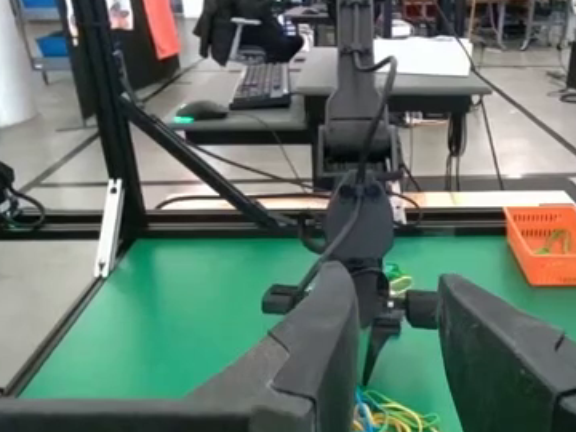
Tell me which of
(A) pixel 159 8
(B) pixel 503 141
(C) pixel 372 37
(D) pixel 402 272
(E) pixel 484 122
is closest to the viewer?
(C) pixel 372 37

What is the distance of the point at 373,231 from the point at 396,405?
19.5cm

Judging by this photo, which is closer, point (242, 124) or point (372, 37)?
point (372, 37)

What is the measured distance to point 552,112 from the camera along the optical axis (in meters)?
4.032

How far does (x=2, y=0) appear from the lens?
3653mm

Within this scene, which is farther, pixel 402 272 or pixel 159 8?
pixel 159 8

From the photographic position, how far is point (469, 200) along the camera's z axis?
88.8cm

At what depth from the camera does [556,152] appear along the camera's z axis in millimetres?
3262

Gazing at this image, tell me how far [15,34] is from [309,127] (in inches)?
136.01

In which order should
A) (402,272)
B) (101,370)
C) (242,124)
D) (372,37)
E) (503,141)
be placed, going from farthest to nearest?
(503,141) → (242,124) → (402,272) → (101,370) → (372,37)

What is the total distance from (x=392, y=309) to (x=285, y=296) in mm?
109

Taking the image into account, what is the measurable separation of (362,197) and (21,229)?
670 millimetres

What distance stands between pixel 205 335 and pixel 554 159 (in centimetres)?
312.9

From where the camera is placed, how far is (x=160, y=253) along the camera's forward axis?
2.710 feet

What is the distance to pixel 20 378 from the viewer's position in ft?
1.952

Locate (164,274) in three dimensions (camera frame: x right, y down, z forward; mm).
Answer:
(-174, 83, 773)

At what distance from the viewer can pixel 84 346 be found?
2.108 ft

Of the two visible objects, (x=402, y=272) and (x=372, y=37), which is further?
(x=402, y=272)

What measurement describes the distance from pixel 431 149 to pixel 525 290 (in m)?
2.413

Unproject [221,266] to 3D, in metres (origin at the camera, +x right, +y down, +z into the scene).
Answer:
(-0.094, 0.073, 0.779)

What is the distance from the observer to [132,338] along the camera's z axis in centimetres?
64.8

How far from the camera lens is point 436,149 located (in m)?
2.972

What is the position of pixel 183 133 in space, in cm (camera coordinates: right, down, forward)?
(-23.0, -18.5, 120.1)
